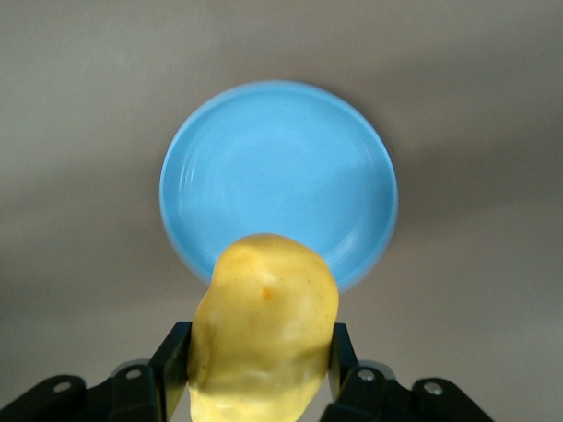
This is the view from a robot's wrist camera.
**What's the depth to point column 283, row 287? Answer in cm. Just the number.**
13.3

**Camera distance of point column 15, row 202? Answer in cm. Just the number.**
34.2

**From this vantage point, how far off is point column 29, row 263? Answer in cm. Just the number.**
36.9

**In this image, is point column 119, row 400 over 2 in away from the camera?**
Yes

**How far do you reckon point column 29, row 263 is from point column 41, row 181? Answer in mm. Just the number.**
96

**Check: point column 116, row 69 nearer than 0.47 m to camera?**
Yes

